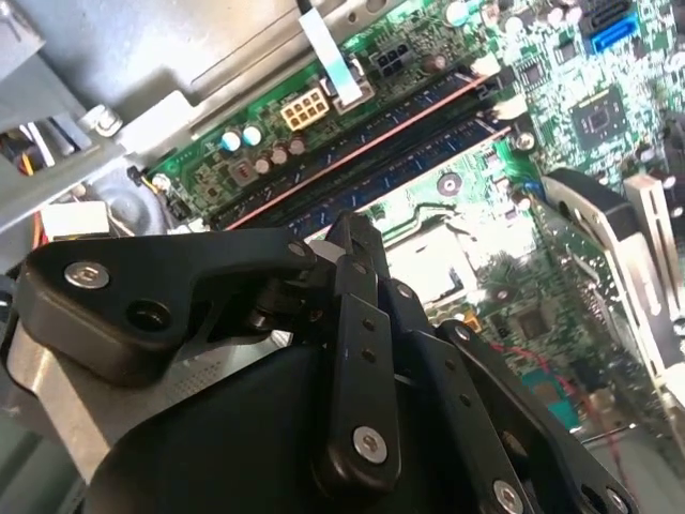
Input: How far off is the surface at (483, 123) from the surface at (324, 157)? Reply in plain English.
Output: Around 2.6 inches, point to point.
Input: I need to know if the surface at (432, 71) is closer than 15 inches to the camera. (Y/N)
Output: Y
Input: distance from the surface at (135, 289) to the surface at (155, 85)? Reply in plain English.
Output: 6.3 inches
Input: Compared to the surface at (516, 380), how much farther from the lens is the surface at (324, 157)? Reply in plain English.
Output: by 2.9 inches
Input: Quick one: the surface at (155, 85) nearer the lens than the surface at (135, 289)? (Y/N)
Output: N
